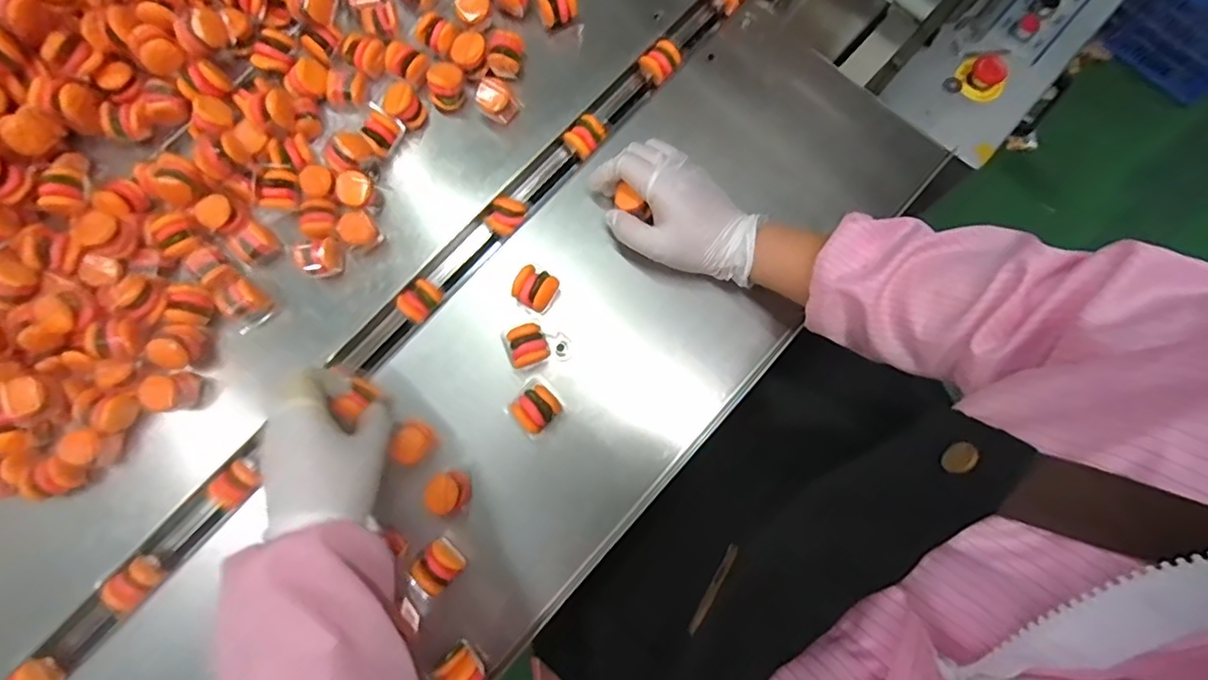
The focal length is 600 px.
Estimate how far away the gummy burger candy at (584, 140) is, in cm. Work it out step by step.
Opposite edges: (601, 121), (570, 151)
Physical size ≈ 3.8 cm
Size in pixels = √((601 - 570)² + (151 - 121)²) = 43 px
Distance = focal length · physical size / size in pixels = 600 · 3.8 / 43 = 53.0 cm
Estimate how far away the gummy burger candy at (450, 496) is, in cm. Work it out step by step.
Opposite edges: (423, 493), (471, 493)
Physical size ≈ 3.7 cm
Size in pixels = 471 - 423 = 48 px
Distance = focal length · physical size / size in pixels = 600 · 3.7 / 48 = 46.2 cm
